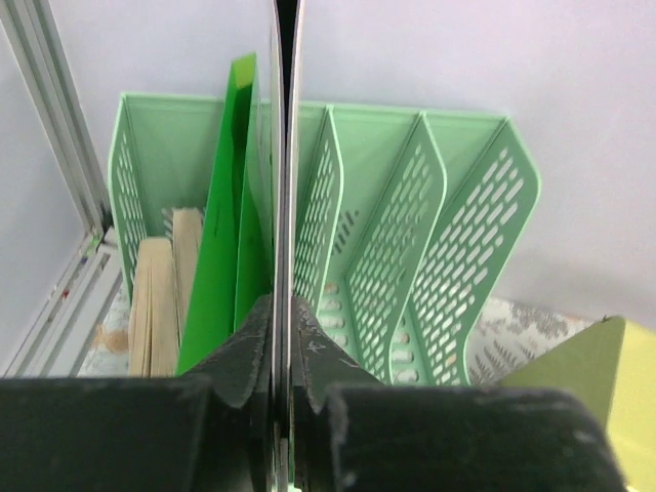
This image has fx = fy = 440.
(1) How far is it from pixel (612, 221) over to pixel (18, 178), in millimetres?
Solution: 615 mm
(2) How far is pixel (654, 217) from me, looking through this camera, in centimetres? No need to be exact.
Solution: 47 cm
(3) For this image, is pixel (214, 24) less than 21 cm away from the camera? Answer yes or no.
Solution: no
